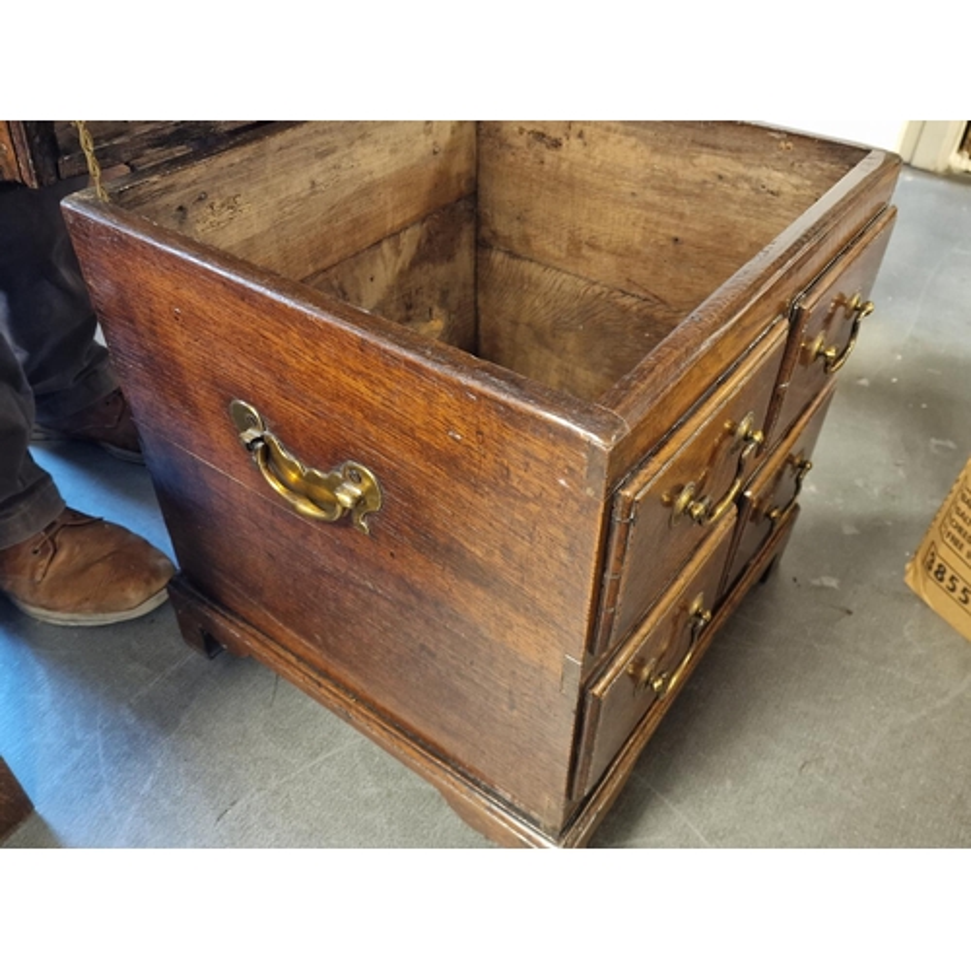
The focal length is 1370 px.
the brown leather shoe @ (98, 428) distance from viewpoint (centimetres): 151.4
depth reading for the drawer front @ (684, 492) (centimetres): 91.0
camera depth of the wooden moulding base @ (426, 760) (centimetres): 109.5
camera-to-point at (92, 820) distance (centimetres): 115.9
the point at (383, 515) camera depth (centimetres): 93.9
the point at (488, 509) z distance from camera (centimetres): 87.4
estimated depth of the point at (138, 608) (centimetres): 132.5
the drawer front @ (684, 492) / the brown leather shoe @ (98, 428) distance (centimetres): 82.6
